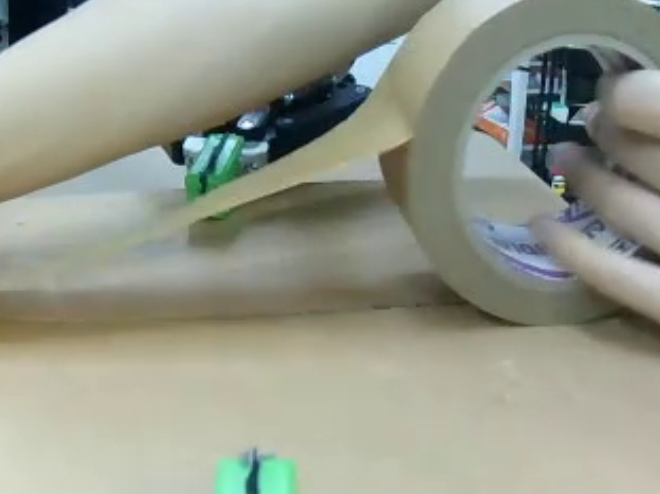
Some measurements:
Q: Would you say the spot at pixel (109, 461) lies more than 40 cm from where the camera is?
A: no
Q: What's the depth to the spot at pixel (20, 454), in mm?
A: 181
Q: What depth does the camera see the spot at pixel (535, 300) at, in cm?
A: 25.4
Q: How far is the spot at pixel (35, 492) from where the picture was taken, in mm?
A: 167
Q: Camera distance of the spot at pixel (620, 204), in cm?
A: 24.0
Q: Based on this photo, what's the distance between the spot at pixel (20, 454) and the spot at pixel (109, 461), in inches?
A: 1.0
